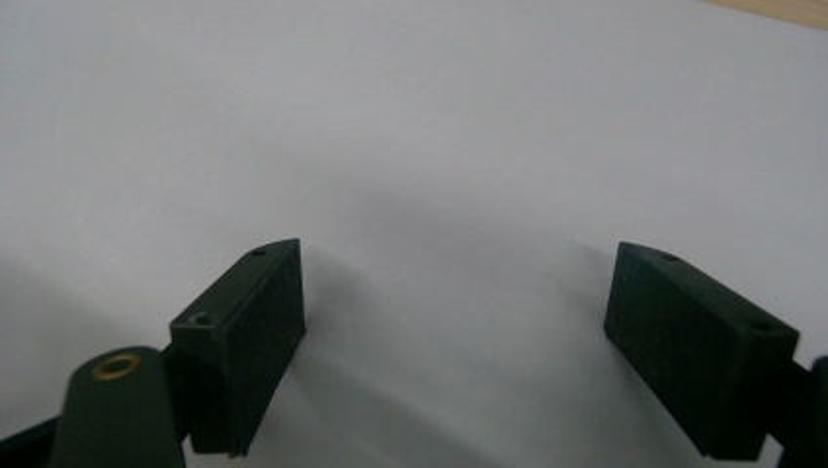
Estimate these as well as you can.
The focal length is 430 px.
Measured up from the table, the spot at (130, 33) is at 0.000 metres.
